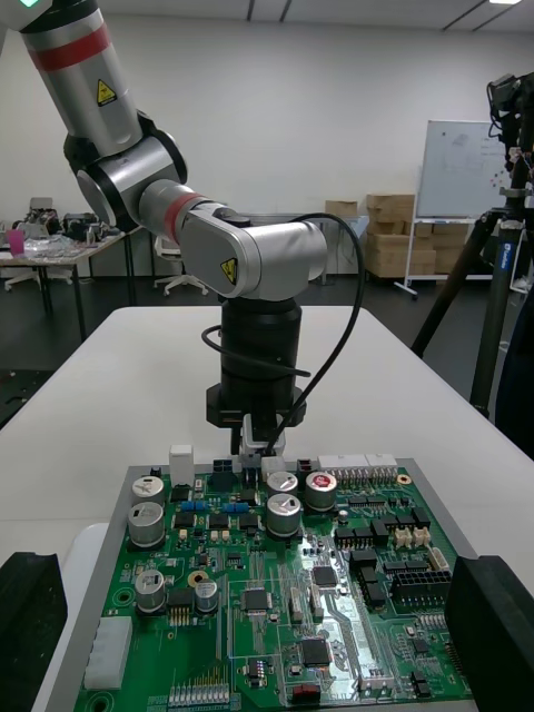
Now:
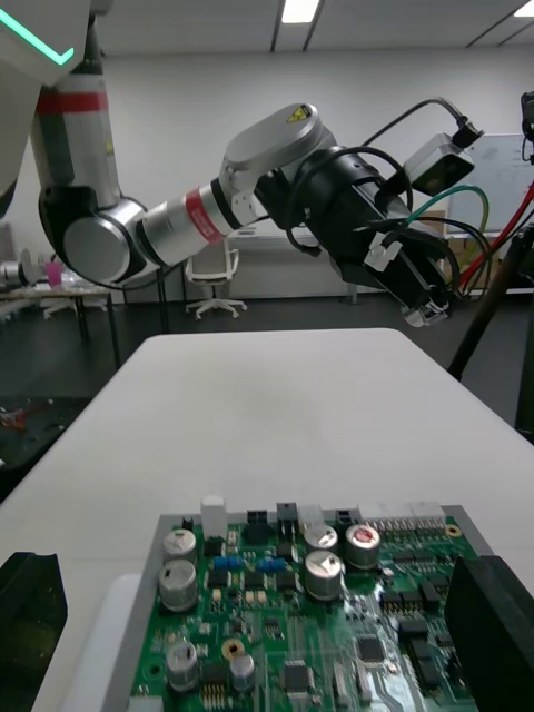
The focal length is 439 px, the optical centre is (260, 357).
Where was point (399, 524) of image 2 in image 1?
[356, 473]
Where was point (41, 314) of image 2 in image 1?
[2, 285]
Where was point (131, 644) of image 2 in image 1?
[101, 576]
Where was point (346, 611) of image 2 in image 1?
[304, 546]
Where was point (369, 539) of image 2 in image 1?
[327, 483]
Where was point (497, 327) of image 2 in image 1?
[460, 311]
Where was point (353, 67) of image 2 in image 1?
[330, 42]
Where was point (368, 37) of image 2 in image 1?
[346, 12]
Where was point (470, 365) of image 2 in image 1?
[431, 344]
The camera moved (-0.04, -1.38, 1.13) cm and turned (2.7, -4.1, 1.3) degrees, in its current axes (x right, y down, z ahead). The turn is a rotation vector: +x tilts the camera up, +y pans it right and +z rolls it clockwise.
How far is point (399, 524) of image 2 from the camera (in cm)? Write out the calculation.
In image 1: (356, 473)
Lens distortion: small
Corrected for the turn = (356, 473) rotated by (-2.7, 4.1, -1.3) degrees = (394, 495)
Parallax in y = 495 - 524 = -29 px
Pixels from centre = 495 - 357 = 138 px
Depth = (focal length * move down - pixels from centre * move ahead) / parallax = (439 * (-1.38) - 138 * 1.13) / (-29) = (-605.82 - 155.94) / (-29) = -761.76 / (-29) = 26.3 cm
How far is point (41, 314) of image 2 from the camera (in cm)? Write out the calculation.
In image 1: (2, 285)
Lens distortion: small
Corrected for the turn = (2, 285) rotated by (-2.7, 4.1, -1.3) degrees = (43, 314)
Parallax in x = 43 - 41 = 2 px, too small to triangulate
Depth ≈ 493.0 cm
